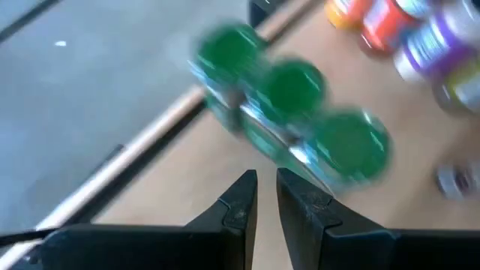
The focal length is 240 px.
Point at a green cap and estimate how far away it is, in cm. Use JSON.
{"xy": [350, 142], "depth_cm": 13.0}
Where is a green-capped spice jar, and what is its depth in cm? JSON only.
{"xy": [226, 62], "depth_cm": 14.6}
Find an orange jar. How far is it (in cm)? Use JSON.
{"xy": [347, 21], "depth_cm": 25.8}
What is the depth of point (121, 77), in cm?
125.1
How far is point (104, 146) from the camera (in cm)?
115.4
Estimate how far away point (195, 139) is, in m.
0.24
